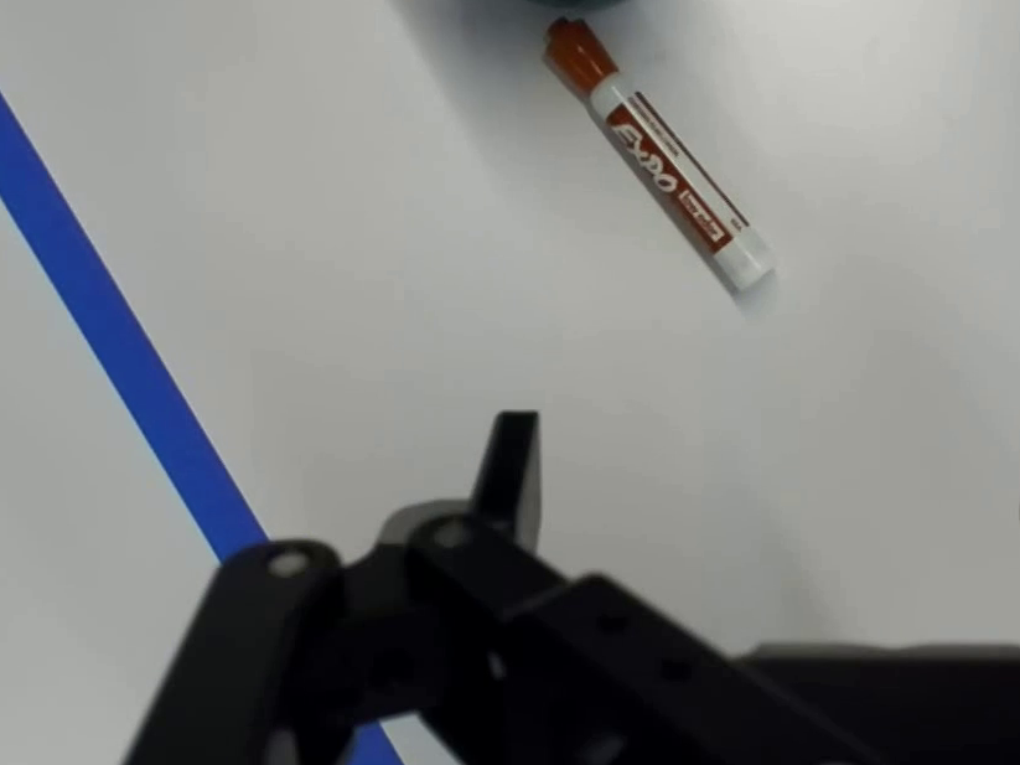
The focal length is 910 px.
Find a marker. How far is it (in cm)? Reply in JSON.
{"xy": [726, 236], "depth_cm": 33.7}
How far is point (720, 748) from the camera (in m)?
0.073
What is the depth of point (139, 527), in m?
0.376
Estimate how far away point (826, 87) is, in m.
0.337
